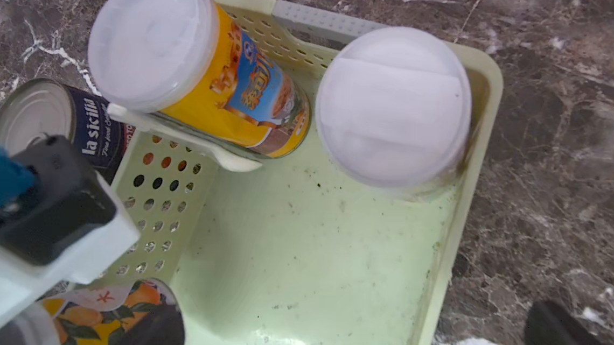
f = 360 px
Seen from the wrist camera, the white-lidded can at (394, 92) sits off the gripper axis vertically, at 1.1 inches up.
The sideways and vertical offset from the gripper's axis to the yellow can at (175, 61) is 3.2 inches left and 1.4 inches up.
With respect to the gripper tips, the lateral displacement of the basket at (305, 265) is 1.4 inches left.
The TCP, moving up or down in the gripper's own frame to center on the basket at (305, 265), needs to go 4.8 inches down.
